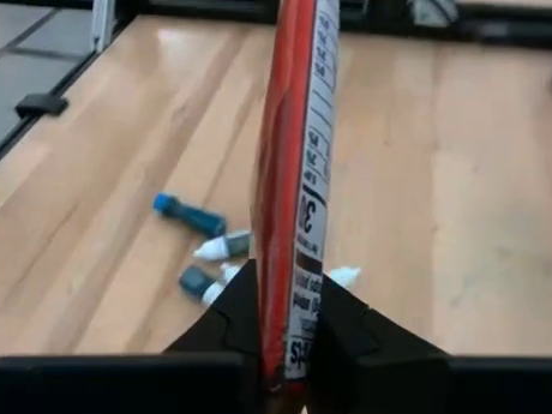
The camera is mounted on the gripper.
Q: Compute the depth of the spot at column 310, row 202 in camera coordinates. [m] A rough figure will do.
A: Approximately 0.07 m.
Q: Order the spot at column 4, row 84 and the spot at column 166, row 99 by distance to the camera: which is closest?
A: The spot at column 166, row 99.
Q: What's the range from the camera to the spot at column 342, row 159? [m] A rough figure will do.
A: Approximately 0.39 m.
